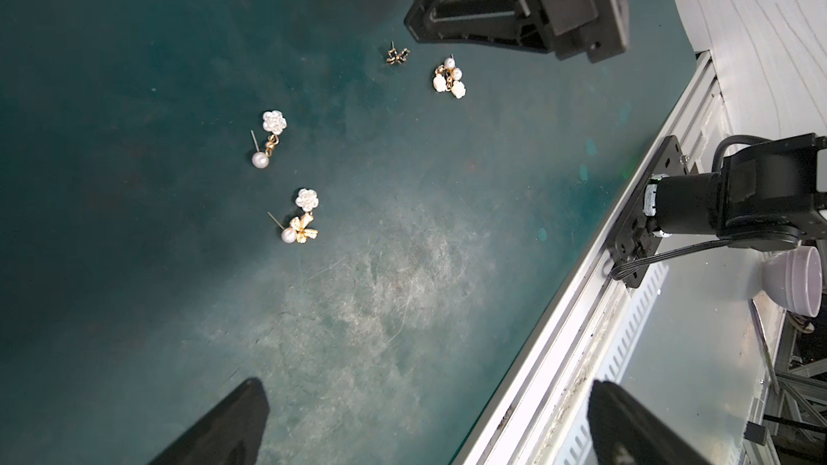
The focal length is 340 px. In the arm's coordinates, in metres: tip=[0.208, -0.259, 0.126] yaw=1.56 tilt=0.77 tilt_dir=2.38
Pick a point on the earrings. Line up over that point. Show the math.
Earrings: at (272, 122)
Spot straight below the gripper: (319, 319)
Offset right in the picture ~ -0.028 m
Offset up in the picture ~ 0.102 m
Picture right, in the arm's axes = (cos(yaw), sin(yaw)) = (cos(1.56), sin(1.56)) = (0.011, 1.000)
Picture up, in the arm's axes = (-sin(yaw), cos(yaw)) = (-1.000, 0.011)
Move = offset right * picture right + offset up * picture up = -0.028 * (0.011, 1.000) + 0.102 * (-1.000, 0.011) = (-0.102, -0.027) m
Target = tip + move = (0.208, -0.259) + (-0.102, -0.027) = (0.106, -0.286) m
Distance to move = sqrt((-0.102)**2 + (-0.027)**2) = 0.106 m
Lined up to begin with (within 0.02 m)? 0.106 >= 0.02, so no
